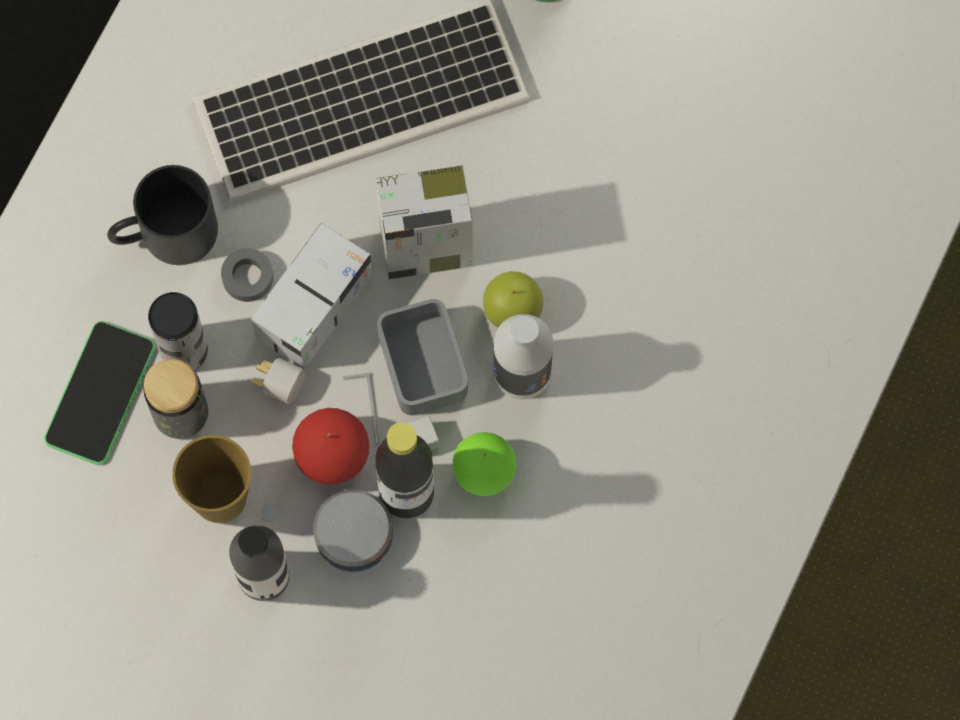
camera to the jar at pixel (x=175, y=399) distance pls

It's 10.4 ft away.

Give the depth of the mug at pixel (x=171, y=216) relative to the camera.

Approximately 11.0 ft.

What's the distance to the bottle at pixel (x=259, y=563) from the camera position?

Looks like 10.2 ft.

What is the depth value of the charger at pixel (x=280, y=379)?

Roughly 10.7 ft.

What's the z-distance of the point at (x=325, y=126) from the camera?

Around 11.0 ft.

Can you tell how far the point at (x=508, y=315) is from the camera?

Looks like 10.7 ft.

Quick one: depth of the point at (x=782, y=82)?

It's roughly 11.2 ft from the lens.

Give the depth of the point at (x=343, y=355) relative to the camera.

Around 10.9 ft.

